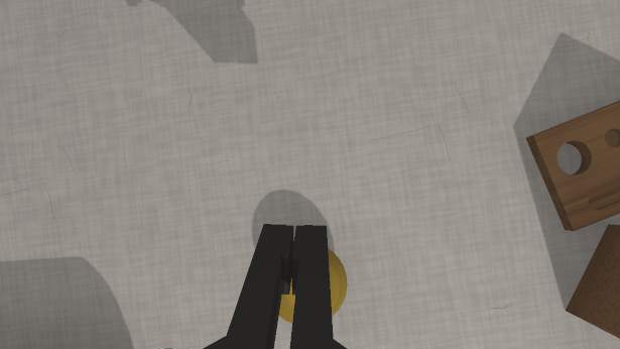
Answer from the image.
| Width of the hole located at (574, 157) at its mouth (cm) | 1.7 cm |
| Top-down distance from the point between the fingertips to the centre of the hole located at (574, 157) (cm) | 13.7 cm |
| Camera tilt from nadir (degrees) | 5° |
